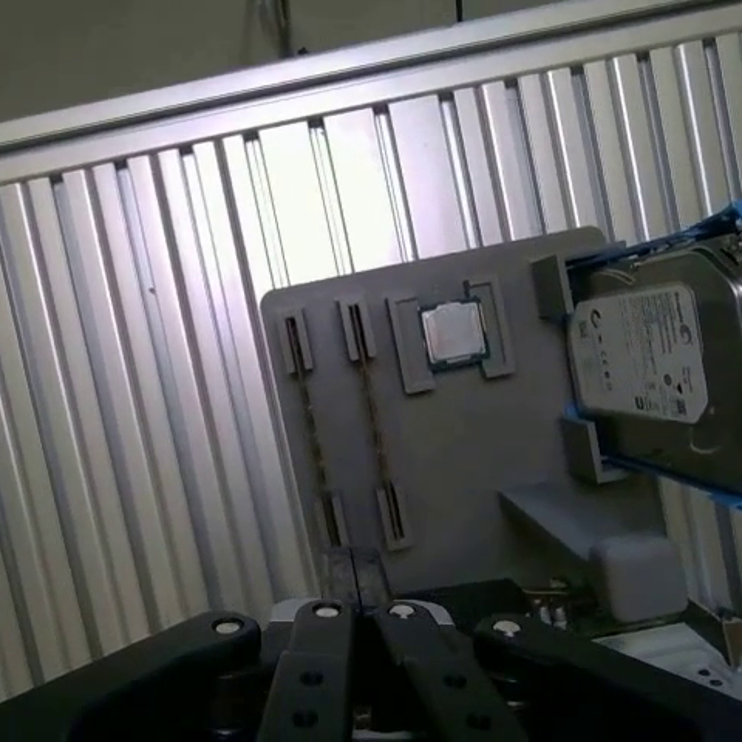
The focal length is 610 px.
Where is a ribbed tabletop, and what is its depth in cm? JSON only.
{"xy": [119, 387], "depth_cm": 36.8}
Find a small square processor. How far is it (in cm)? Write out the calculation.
Pixel: (453, 331)
Edge pixels: (448, 302), (459, 364)
Span in pixels = sqrt((459 - 448)^2 + (364 - 302)^2) = 63 px
Physical span ≈ 3.6 cm
Depth = focal length * physical span / span in pixels = 610 * 3.6 / 63 = 34.9 cm
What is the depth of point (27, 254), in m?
0.365
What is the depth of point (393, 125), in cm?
36.0
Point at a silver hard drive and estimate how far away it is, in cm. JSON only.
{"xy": [662, 357], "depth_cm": 26.6}
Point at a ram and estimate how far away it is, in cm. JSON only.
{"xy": [374, 425], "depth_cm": 35.9}
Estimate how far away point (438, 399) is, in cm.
36.0
